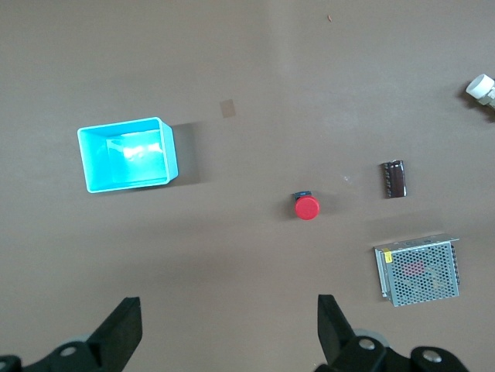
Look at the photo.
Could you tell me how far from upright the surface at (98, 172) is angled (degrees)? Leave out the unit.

5

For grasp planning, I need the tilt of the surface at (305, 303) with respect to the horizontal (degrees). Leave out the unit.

0

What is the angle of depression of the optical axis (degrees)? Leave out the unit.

83

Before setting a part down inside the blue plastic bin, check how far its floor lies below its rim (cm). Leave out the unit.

6.9

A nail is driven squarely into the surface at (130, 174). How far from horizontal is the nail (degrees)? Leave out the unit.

89

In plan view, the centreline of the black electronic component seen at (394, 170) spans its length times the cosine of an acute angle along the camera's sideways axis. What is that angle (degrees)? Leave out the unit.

83

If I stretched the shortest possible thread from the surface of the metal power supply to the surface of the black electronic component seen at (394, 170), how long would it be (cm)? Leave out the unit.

7.8

